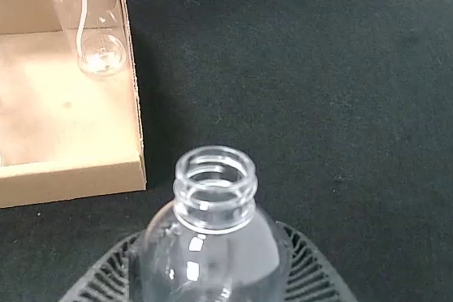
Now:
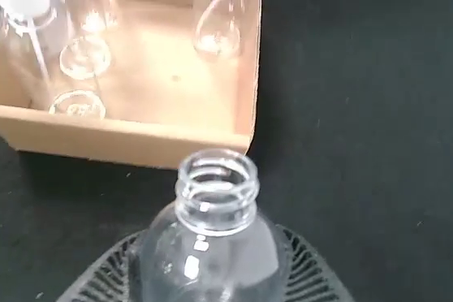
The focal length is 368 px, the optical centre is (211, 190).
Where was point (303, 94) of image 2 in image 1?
[198, 91]
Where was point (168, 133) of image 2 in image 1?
[57, 166]
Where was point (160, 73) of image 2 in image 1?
[51, 103]
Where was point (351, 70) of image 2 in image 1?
[241, 57]
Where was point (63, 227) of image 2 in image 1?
out of view
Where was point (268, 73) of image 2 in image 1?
[160, 78]
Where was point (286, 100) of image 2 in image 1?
[184, 101]
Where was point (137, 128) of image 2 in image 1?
[24, 169]
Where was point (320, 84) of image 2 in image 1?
[213, 78]
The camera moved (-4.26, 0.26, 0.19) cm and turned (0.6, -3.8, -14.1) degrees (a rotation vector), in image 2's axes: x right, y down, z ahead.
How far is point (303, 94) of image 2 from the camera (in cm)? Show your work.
Match in image 1: (198, 91)
Lens distortion: small
Without the rotation = (198, 91) rotated by (-0.6, 3.8, 14.1) degrees = (246, 98)
Parallax in x = 246 − 303 = -57 px
Pixels from centre = 246 − 211 = 35 px
Depth = (focal length × move right − pixels from centre × move ahead) ÷ parallax = (368 × (-4.26) − 35 × 0.19) ÷ (-57) = (-1567.68 − 6.65) ÷ (-57) = -1574.33 ÷ (-57) = 27.6 cm
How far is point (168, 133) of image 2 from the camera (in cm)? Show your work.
Match in image 1: (57, 166)
Lens distortion: small
Without the rotation = (57, 166) rotated by (-0.6, 3.8, 14.1) degrees = (95, 137)
Parallax in x = 95 − 168 = -73 px
Pixels from centre = 95 − 211 = -116 px
Depth = (focal length × move right − pixels from centre × move ahead) ÷ parallax = (368 × (-4.26) − (-116) × 0.19) ÷ (-73) = (-1567.68 − (-22.04)) ÷ (-73) = -1545.64 ÷ (-73) = 21.2 cm
